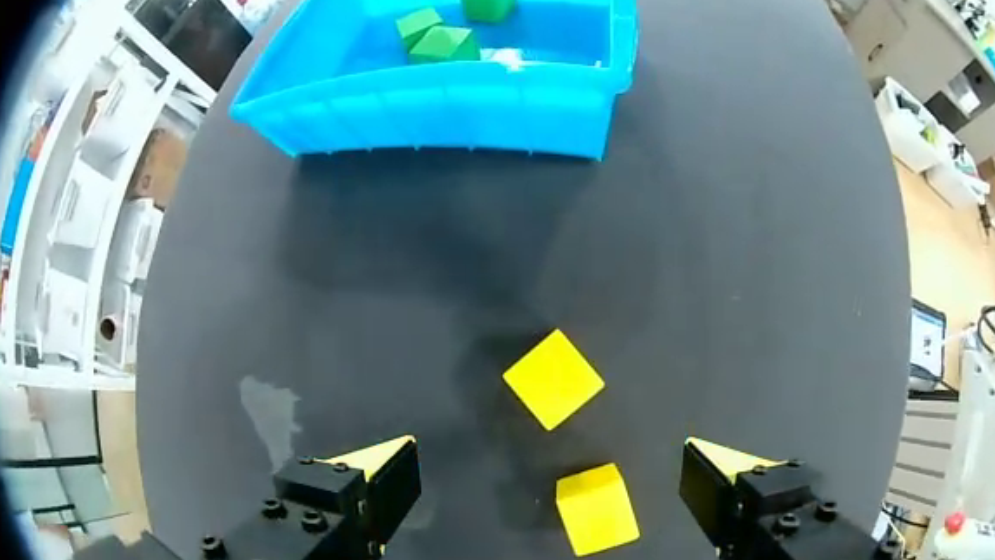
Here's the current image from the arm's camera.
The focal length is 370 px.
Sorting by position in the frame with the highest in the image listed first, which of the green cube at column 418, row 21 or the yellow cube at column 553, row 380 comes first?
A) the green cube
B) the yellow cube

A

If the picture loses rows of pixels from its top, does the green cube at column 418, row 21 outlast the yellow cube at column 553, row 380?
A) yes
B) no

B

